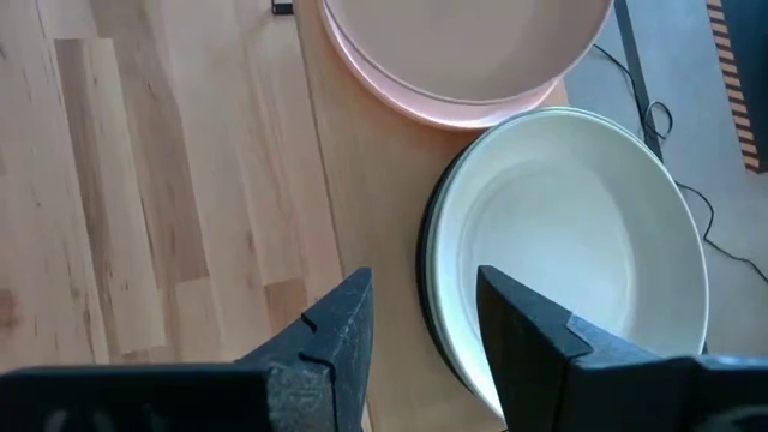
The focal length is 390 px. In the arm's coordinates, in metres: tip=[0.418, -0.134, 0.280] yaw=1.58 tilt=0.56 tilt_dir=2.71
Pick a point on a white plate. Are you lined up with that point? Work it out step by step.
White plate: at (564, 240)
Spot straight below the gripper: (324, 275)
Error right in the picture ≈ 0.139 m
Error up in the picture ≈ 0.025 m
Picture right, in the arm's axes = (cos(yaw), sin(yaw)) = (cos(1.58), sin(1.58)) = (-0.009, 1.000)
Picture up, in the arm's axes = (-sin(yaw), cos(yaw)) = (-1.000, -0.009)
Move = error right × picture right + error up × picture up = 0.139 × (-0.009, 1.000) + 0.025 × (-1.000, -0.009) = (-0.026, 0.139) m
New position = tip + move = (0.418, -0.134) + (-0.026, 0.139) = (0.392, 0.005) m
Distance to move = √((-0.026)² + 0.139²) = 0.141 m
Lined up (within 0.02 m)? 0.141 ≥ 0.02, so no
